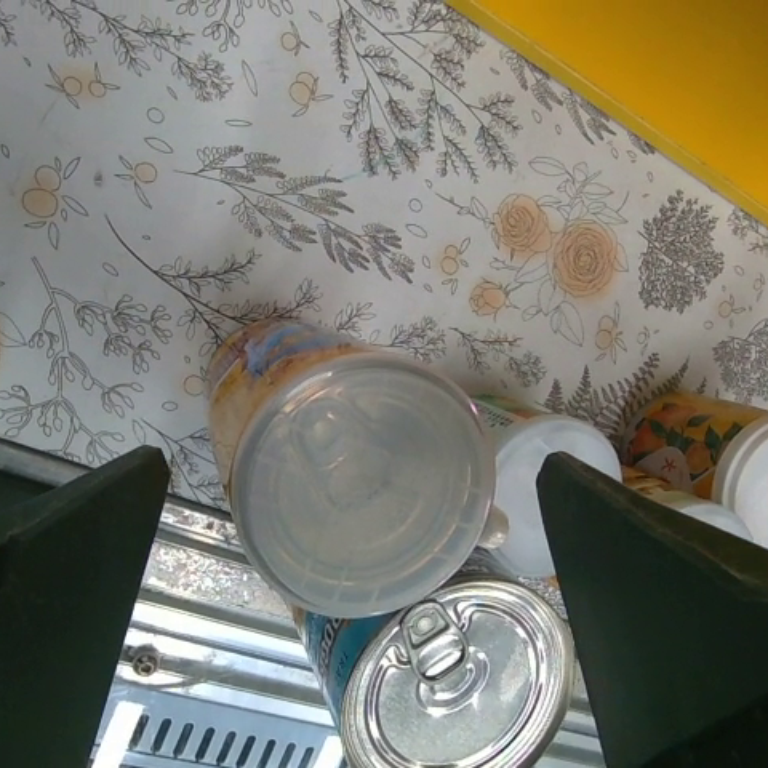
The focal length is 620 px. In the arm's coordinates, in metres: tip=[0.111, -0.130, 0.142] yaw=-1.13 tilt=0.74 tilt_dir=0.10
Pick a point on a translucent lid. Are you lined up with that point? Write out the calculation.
Translucent lid: at (365, 468)
Going straight down, the gripper lands at: (344, 470)
Gap right in the picture ≈ 0.006 m
Gap up in the picture ≈ 0.001 m
Picture right, in the arm's axes = (cos(yaw), sin(yaw)) = (cos(-1.13), sin(-1.13)) = (0.427, -0.904)
Picture up, in the arm's axes = (-sin(yaw), cos(yaw)) = (0.904, 0.427)
Move = gap right · picture right + gap up · picture up = 0.006 · (0.427, -0.904) + 0.001 · (0.904, 0.427) = (0.003, -0.005) m
Target = tip + move = (0.111, -0.130) + (0.003, -0.005) = (0.114, -0.135) m
Distance to move = √(0.003² + (-0.005)²) = 0.006 m
Lined up (within 0.02 m)? 0.006 < 0.02, so yes
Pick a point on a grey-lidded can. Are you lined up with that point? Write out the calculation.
Grey-lidded can: at (458, 680)
Going straight down, the gripper lands at: (344, 470)
Gap right in the picture ≈ 0.047 m
Gap up in the picture ≈ -0.087 m
Picture right, in the arm's axes = (cos(yaw), sin(yaw)) = (cos(-1.13), sin(-1.13)) = (0.427, -0.904)
Picture up, in the arm's axes = (-sin(yaw), cos(yaw)) = (0.904, 0.427)
Move = gap right · picture right + gap up · picture up = 0.047 · (0.427, -0.904) + (-0.087) · (0.904, 0.427) = (-0.059, -0.080) m
Target = tip + move = (0.111, -0.130) + (-0.059, -0.080) = (0.052, -0.210) m
Distance to move = √((-0.059)² + (-0.080)²) = 0.099 m
Lined up (within 0.02 m)? 0.099 ≥ 0.02, so no
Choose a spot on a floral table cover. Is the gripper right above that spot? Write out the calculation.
Floral table cover: at (92, 184)
Going straight down, the gripper lands at: (344, 470)
Gap right in the picture ≈ -0.065 m
Gap up in the picture ≈ 0.082 m
Picture right, in the arm's axes = (cos(yaw), sin(yaw)) = (cos(-1.13), sin(-1.13)) = (0.427, -0.904)
Picture up, in the arm's axes = (-sin(yaw), cos(yaw)) = (0.904, 0.427)
Move = gap right · picture right + gap up · picture up = -0.065 · (0.427, -0.904) + 0.082 · (0.904, 0.427) = (0.046, 0.094) m
Target = tip + move = (0.111, -0.130) + (0.046, 0.094) = (0.157, -0.036) m
Distance to move = √(0.046² + 0.094²) = 0.105 m
Lined up (within 0.02 m)? 0.105 ≥ 0.02, so no
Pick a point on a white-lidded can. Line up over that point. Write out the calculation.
White-lidded can: at (525, 432)
Going straight down, the gripper lands at: (344, 470)
Gap right in the picture ≈ 0.093 m
Gap up in the picture ≈ -0.015 m (measured parallel to the ground, though from here the point appears above the landing spot)
Picture right, in the arm's axes = (cos(yaw), sin(yaw)) = (cos(-1.13), sin(-1.13)) = (0.427, -0.904)
Picture up, in the arm's axes = (-sin(yaw), cos(yaw)) = (0.904, 0.427)
Move = gap right · picture right + gap up · picture up = 0.093 · (0.427, -0.904) + (-0.015) · (0.904, 0.427) = (0.026, -0.090) m
Target = tip + move = (0.111, -0.130) + (0.026, -0.090) = (0.137, -0.220) m
Distance to move = √(0.026² + (-0.090)²) = 0.094 m
Lined up before moving (within 0.02 m)? 0.094 ≥ 0.02, so no
